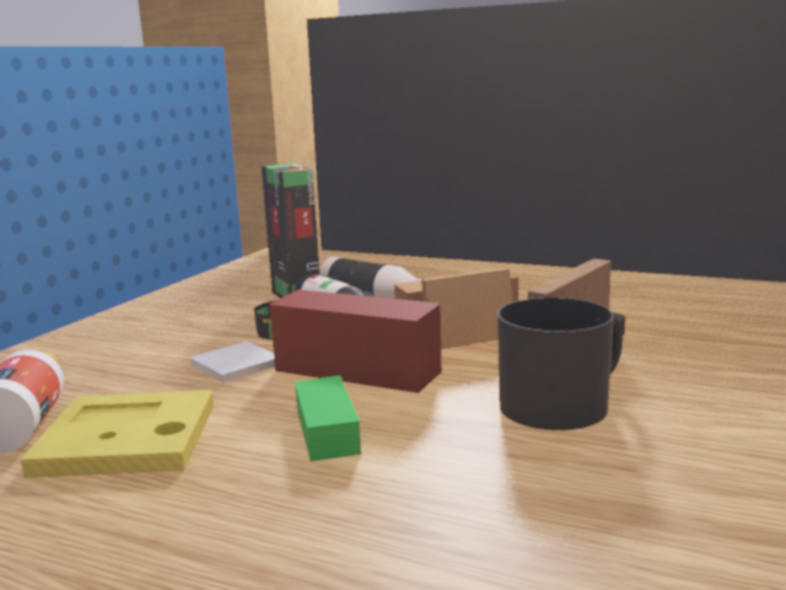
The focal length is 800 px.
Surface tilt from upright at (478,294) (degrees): 12
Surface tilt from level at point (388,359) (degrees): 90
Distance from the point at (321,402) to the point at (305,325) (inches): 5.5
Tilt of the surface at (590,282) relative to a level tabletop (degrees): 90
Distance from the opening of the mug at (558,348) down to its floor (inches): 3.3
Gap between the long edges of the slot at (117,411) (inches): 1.4
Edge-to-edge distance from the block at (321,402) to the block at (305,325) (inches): 2.1
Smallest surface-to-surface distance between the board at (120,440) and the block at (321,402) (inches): 3.2
